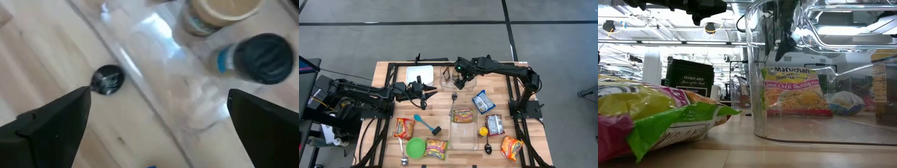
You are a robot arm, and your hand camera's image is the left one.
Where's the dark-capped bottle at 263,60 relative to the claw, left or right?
right
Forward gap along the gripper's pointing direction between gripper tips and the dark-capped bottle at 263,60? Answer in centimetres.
roughly 6.8 centimetres
